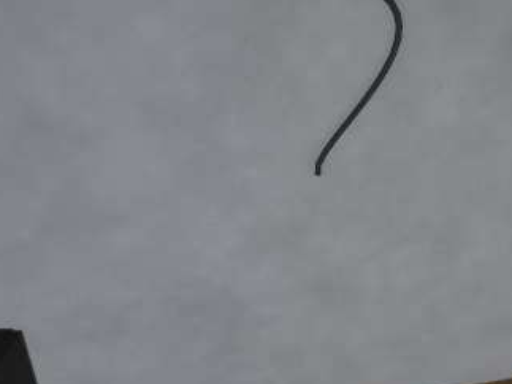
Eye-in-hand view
For the jaws to reach the surface at column 301, row 30, they need to travel 3 millimeters right, 24 millimeters up and 266 millimeters forward.
Depth-wise, along the approach, the surface at column 303, row 235 lies in front of the fingers by 280 millimeters.
Measured along the approach axis, the fingertips are short of the surface at column 300, row 261 by 282 millimeters.
The lateral offset of the surface at column 300, row 261 from the gripper fingertips is 1 millimeter right.
For the fingers to line up with the surface at column 303, row 235, the hand should shift 4 millimeters right.
